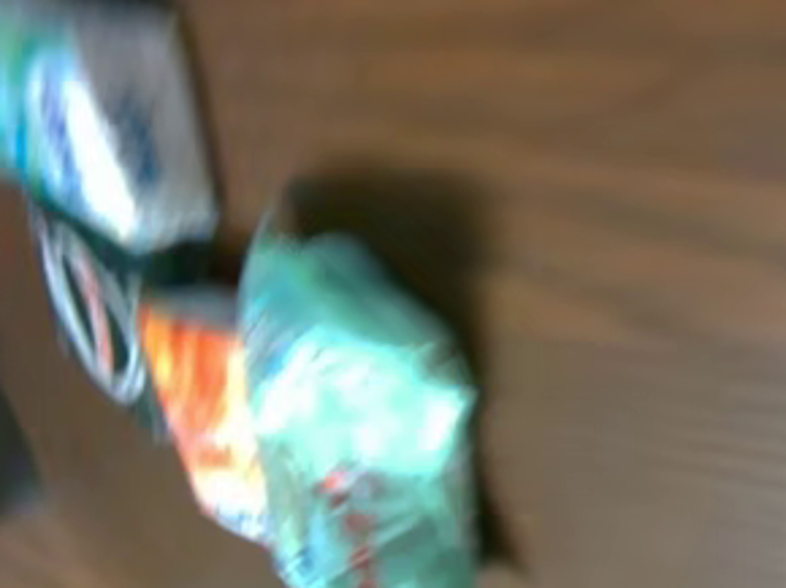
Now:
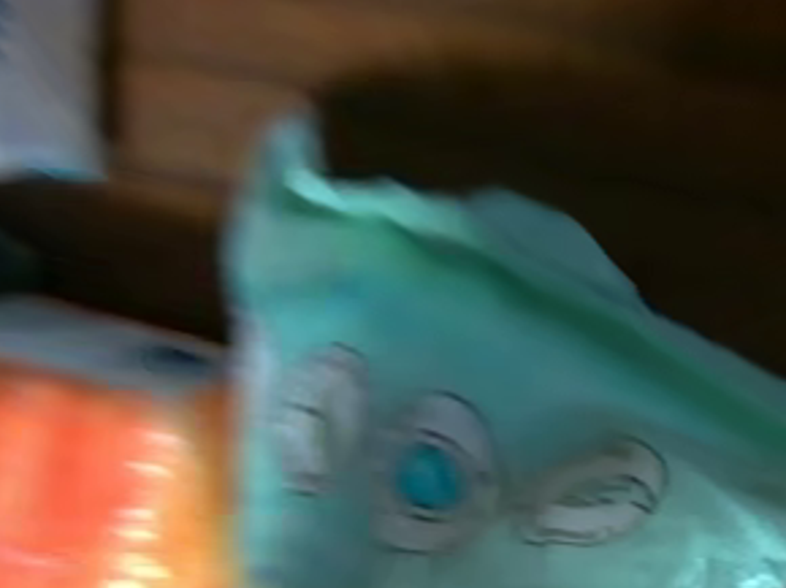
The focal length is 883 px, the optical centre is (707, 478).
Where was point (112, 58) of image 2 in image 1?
[217, 171]
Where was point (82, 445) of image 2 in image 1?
[207, 352]
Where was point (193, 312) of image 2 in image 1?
hidden
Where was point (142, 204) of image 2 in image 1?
[240, 237]
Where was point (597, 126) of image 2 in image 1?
[377, 195]
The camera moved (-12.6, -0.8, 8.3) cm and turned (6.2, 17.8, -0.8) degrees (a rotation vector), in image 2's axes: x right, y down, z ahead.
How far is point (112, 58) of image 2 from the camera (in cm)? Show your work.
Match in image 1: (217, 171)
Lens distortion: too large to triangulate
Depth ≈ 11.4 cm
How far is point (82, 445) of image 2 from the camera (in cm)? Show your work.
Match in image 1: (207, 352)
Lens distortion: too large to triangulate
Depth ≈ 9.9 cm
